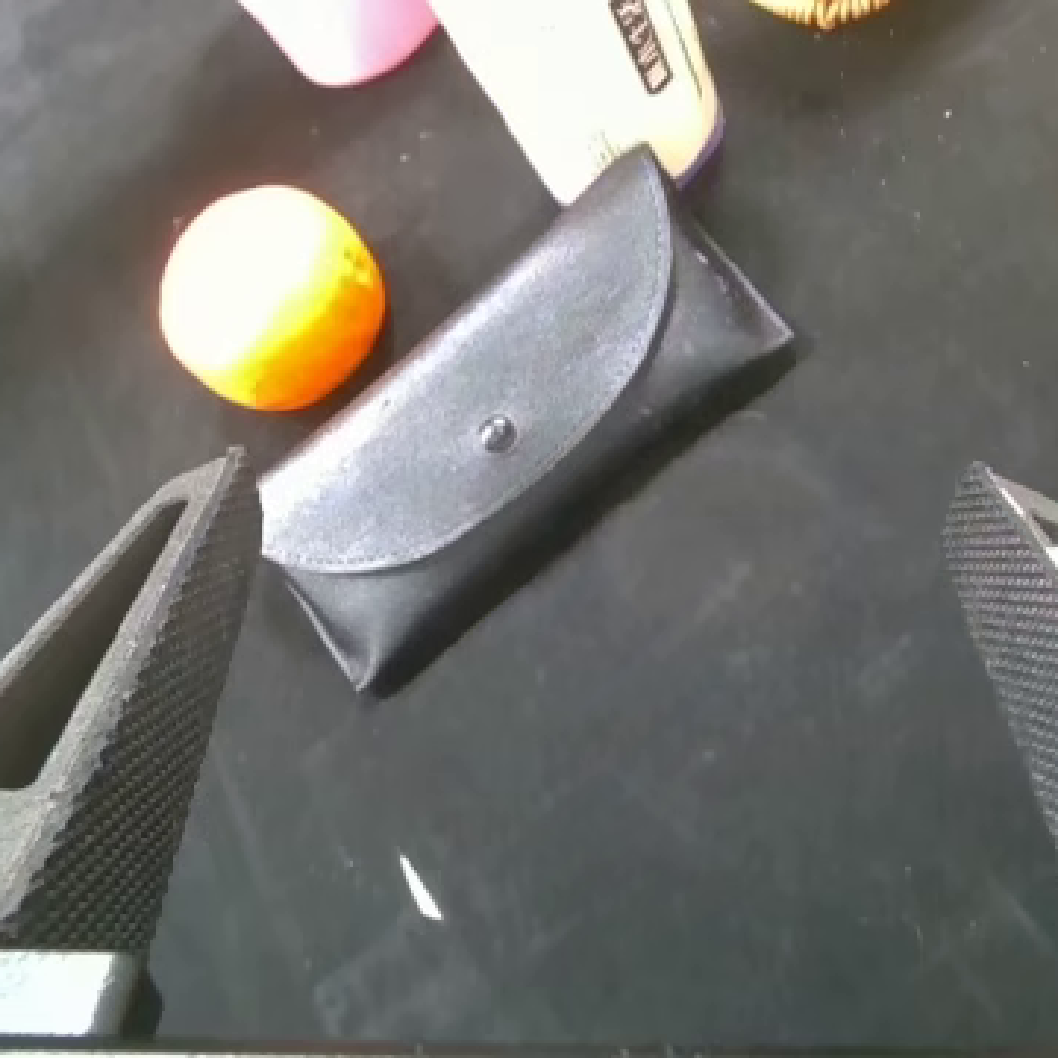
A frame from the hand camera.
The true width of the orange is 7 cm.
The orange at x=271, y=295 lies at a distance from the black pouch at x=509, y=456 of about 10 cm.
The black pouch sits 26 cm from the camera.
